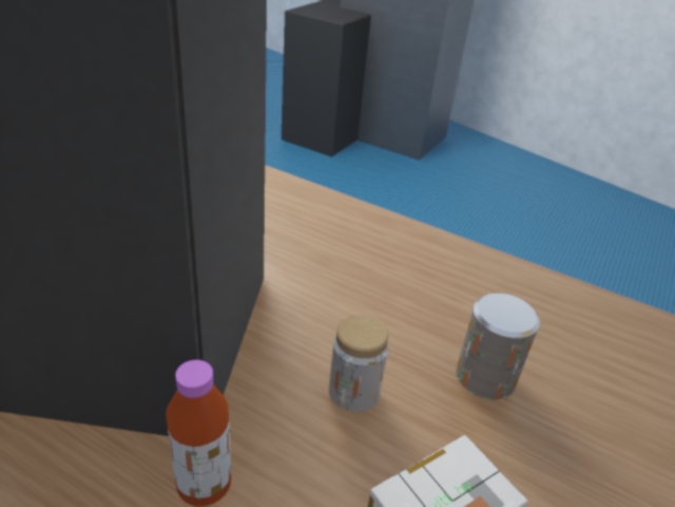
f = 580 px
The bottle at 199,436 has a depth from the camera of 0.491 m.
The segment joining the jar at 358,362 and the surface at 145,370 has a length of 0.213 m.
In this photo, of the jar at 358,362 and the surface at 271,336, the one closer to the camera is the jar at 358,362.
The camera sees the can at 496,345 at a depth of 0.637 m.
The distance from the camera to the surface at 553,167 is 2.741 m.
